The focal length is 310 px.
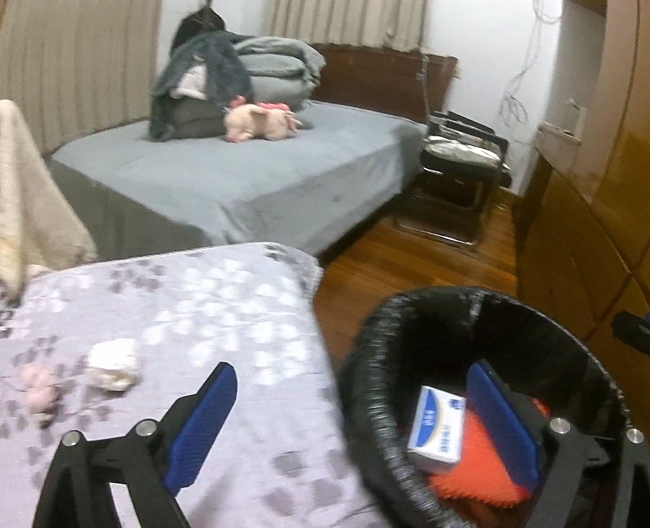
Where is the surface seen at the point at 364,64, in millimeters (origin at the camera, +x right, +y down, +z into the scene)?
(278, -1605, 2038)

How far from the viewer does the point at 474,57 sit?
5.455 ft

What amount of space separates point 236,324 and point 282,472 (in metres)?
0.160

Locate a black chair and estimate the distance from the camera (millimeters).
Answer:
(461,159), 1266 millimeters

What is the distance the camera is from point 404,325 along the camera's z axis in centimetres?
29.2

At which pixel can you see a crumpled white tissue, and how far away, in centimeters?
(112,364), 21.1 centimeters

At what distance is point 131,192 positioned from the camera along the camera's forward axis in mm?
735

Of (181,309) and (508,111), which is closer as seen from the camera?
(181,309)

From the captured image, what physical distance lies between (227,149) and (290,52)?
2.078 ft

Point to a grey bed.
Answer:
[233, 184]

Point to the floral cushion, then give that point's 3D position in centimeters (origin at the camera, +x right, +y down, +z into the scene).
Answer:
(179, 297), at (-17.4, 3.8, 33.0)

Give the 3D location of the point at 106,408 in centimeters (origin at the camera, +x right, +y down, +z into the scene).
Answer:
(-20.7, 12.9, 20.4)

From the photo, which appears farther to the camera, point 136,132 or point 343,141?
point 136,132

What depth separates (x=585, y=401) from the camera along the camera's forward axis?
24.9 cm

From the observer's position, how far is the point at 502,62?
5.177ft

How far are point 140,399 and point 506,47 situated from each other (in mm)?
2600

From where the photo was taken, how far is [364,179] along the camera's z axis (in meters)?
1.228

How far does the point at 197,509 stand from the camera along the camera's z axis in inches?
5.99

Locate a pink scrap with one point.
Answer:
(38,384)

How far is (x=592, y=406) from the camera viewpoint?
0.235 m

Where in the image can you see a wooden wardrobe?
(649, 164)

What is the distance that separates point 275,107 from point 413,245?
912mm

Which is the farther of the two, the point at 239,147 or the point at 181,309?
the point at 239,147
